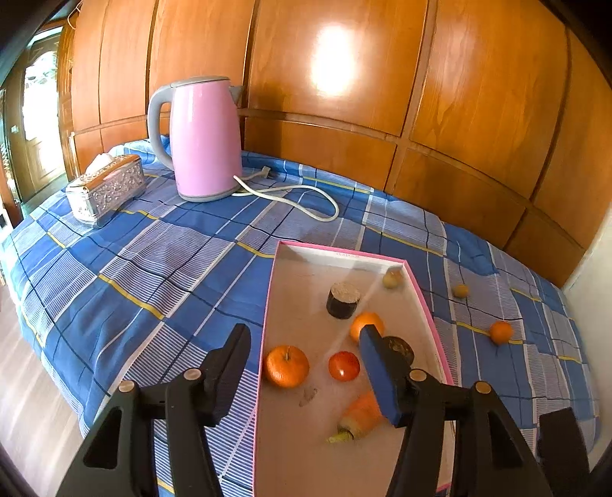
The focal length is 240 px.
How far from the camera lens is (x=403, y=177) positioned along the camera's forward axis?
0.472m

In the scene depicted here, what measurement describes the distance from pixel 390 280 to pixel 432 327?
0.088m

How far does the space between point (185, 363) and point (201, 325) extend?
46 mm

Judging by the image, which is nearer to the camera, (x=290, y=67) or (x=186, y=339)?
(x=186, y=339)

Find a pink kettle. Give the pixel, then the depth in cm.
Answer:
(203, 138), 33.5 cm

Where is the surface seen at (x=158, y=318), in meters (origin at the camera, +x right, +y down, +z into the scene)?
(-0.160, 0.057, 0.218)

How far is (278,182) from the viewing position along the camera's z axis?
507mm

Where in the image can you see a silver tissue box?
(107,187)

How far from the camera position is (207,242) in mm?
325

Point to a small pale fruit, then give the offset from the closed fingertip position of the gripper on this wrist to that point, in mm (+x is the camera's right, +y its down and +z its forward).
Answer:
[392, 278], offset (119, -18, 168)

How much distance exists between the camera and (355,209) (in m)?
0.447

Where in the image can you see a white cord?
(298, 187)

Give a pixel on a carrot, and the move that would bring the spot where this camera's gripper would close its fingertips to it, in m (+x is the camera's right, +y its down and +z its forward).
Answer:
[362, 419], offset (0.045, 0.084, 0.020)

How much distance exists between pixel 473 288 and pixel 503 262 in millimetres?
186

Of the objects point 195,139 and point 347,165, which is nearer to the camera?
point 195,139

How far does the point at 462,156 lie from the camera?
1.278ft

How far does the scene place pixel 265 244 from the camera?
1.119 feet

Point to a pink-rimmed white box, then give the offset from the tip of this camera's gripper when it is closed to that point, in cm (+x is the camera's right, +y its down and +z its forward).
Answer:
(339, 254), offset (4.6, -5.0, 17.7)

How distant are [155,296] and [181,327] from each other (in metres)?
0.059

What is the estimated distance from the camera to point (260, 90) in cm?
42.5

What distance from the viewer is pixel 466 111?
1.056 feet

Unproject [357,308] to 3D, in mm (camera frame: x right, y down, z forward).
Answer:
(65, 51, 274)

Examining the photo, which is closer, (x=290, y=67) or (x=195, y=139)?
(x=195, y=139)
